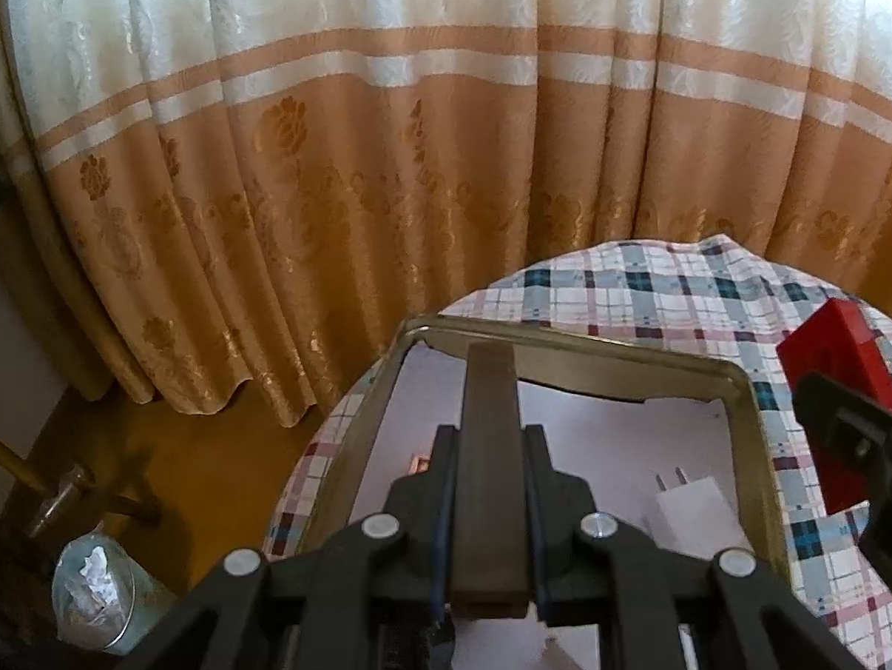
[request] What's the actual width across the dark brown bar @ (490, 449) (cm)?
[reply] 1.5 cm.
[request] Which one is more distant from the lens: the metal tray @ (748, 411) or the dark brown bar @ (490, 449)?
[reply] The metal tray.
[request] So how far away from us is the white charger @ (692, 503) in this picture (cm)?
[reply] 18.6 cm.
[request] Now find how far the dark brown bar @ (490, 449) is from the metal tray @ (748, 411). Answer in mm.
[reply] 176 mm.
